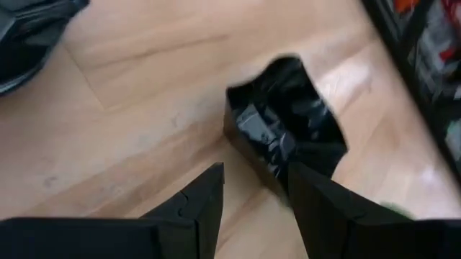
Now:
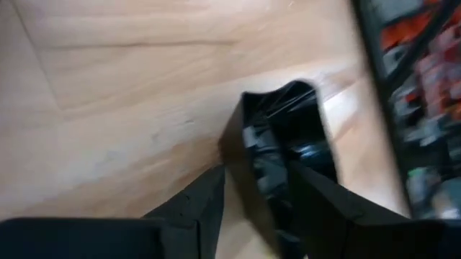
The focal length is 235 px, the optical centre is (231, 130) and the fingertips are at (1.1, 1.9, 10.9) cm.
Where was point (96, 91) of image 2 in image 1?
[125, 92]
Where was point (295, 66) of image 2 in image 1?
[293, 45]
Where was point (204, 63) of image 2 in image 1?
[204, 57]
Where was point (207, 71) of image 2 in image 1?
[207, 63]
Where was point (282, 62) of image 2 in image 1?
[278, 43]
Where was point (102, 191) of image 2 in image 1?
[141, 162]
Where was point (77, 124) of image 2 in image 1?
[116, 117]
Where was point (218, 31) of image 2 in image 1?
[209, 30]
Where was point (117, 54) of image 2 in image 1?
[136, 63]
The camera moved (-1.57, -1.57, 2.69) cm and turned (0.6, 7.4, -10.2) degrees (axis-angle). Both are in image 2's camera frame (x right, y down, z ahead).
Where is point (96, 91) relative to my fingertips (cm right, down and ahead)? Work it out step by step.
Same point in image 1: (125, 92)
Lens distortion: small
Corrected for the turn = (125, 92) rotated by (-0.6, -7.4, 10.2) degrees = (95, 70)
Disparity in y = 70 - 91 = -21 px
Pixels from centre = 70 - 130 = -60 px
Depth = (focal length * move down - pixels from centre * move ahead) / disparity = (235 * (-1.57) - (-60) * 2.69) / (-21) = (-368.95 - (-161.4)) / (-21) = -207.55 / (-21) = 9.9 cm
Right of the camera = (x - centre x) * depth / focal length = (96 - 231) * 9.9 / 235 = -5.7 cm
Down from the camera = (y - centre y) * depth / focal length = (91 - 130) * 9.9 / 235 = -1.6 cm
From the fingertips = (right, down, depth) - fingertips = (-5.7, -1.6, 9.9) - (1.1, 1.9, 10.9) = (-6.8, -3.5, -1.0) cm
Would closing now pinch that exact spot? no
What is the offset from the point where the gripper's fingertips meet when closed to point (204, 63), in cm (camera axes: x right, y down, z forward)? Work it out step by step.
Same point in image 1: (204, 57)
Lens distortion: small
Corrected for the turn = (204, 57) rotated by (-0.6, -7.4, 10.2) degrees = (186, 52)
Disparity in x = 186 - 204 = -18 px
Pixels from centre = 186 - 231 = -45 px
Depth = (focal length * move right - pixels from centre * move ahead) / disparity = (235 * (-1.57) - (-45) * 2.69) / (-18) = (-368.95 - (-121.05)) / (-18) = -247.9 / (-18) = 13.8 cm
Right of the camera = (x - centre x) * depth / focal length = (204 - 231) * 13.8 / 235 = -1.6 cm
Down from the camera = (y - centre y) * depth / focal length = (63 - 130) * 13.8 / 235 = -3.9 cm
From the fingertips = (right, down, depth) - fingertips = (-1.6, -3.9, 13.8) - (1.1, 1.9, 10.9) = (-2.7, -5.8, 2.9) cm
Would closing now pinch that exact spot? no
